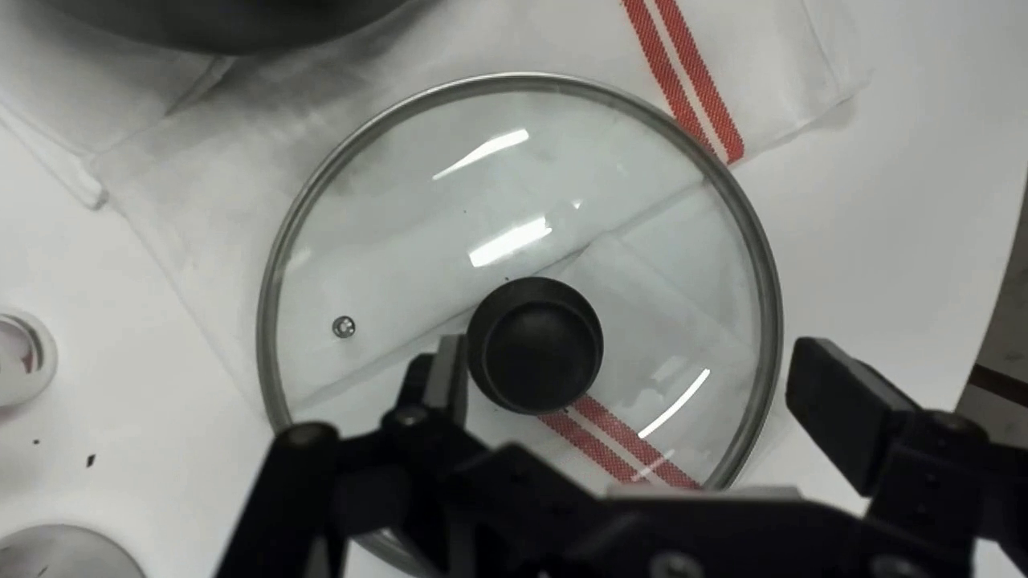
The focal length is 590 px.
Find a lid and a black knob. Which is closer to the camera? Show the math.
Lid: pixel (523, 177), depth ≈ 29.2 cm
Black knob: pixel (533, 327), depth ≈ 22.5 cm
Depths: 22.5 < 29.2
Closer to the camera: black knob
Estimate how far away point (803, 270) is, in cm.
31.1
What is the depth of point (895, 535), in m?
0.079
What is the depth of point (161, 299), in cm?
28.2
